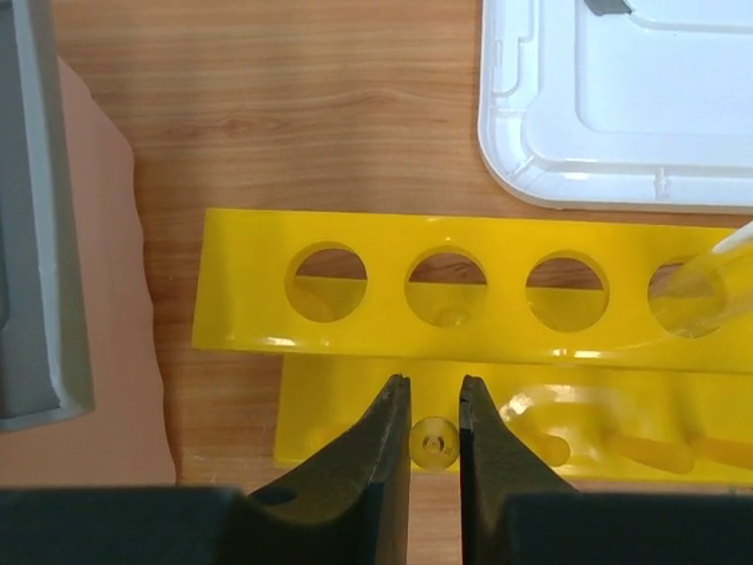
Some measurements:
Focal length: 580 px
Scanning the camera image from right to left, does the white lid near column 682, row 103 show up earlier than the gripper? Yes
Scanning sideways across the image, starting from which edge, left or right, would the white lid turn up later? Left
